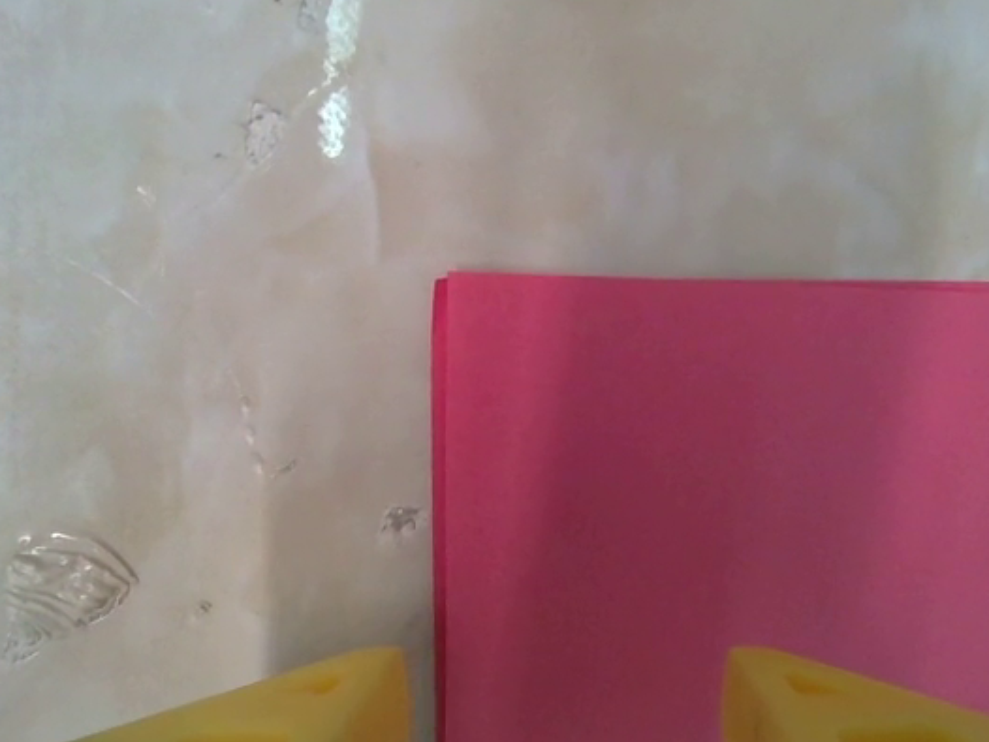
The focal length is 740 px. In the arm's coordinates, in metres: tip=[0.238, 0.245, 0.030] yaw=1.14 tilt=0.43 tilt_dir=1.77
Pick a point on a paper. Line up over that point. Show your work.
Paper: pixel (897, 481)
Going straight down, the gripper lands at: (517, 608)
Offset right in the image ≈ 0.073 m
Offset up in the image ≈ 0.011 m
Image right, in the arm's axes = (cos(yaw), sin(yaw)) = (cos(1.14), sin(1.14)) = (0.418, 0.909)
Image up, in the arm's axes = (-sin(yaw), cos(yaw)) = (-0.909, 0.418)
Move = offset right * image right + offset up * image up = 0.073 * (0.418, 0.909) + 0.011 * (-0.909, 0.418) = (0.021, 0.071) m
Target = tip + move = (0.238, 0.245) + (0.021, 0.071) = (0.259, 0.316) m
Length of the move = sqrt(0.021^2 + 0.071^2) = 0.074 m
Lined up before moving (within 0.02 m)? 0.074 >= 0.02, so no
